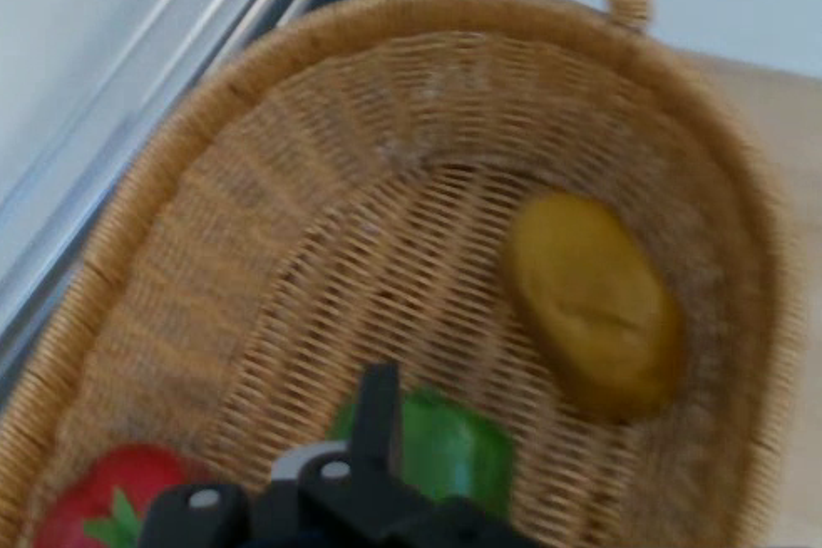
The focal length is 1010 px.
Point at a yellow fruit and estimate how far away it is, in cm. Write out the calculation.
Position in the image: (593, 300)
Edge pixels: (531, 201), (658, 408)
Apparent size = sqrt((658 - 531)^2 + (408 - 201)^2) = 243 px
Real size: about 9.3 cm
Depth = focal length * real size / apparent size = 1010 * 9.3 / 243 = 38.7 cm
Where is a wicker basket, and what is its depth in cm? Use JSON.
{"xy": [307, 225], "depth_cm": 46.9}
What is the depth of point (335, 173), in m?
0.472
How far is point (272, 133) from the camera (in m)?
0.456
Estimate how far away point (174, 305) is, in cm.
43.5
